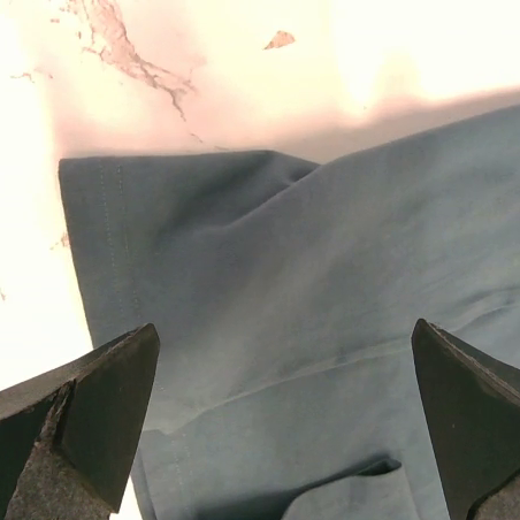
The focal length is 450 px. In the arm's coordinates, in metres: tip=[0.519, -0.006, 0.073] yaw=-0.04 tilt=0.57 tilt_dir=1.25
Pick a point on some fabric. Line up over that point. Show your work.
Fabric: at (284, 275)
Where the gripper would land: (261, 278)
Error right in the picture: about 0.011 m
Error up in the picture: about 0.000 m
Picture right, in the arm's axes = (cos(yaw), sin(yaw)) = (cos(-0.04), sin(-0.04)) = (0.999, -0.040)
Picture up, in the arm's axes = (-sin(yaw), cos(yaw)) = (0.040, 0.999)
Move = error right * picture right + error up * picture up = 0.011 * (0.999, -0.040) + 0.000 * (0.040, 0.999) = (0.011, 0.000) m
New position = tip + move = (0.519, -0.006) + (0.011, 0.000) = (0.530, -0.006) m
Length of the move = sqrt(0.011^2 + 0.000^2) = 0.011 m
Lined up to begin with (within 0.02 m)? 0.011 < 0.02, so yes
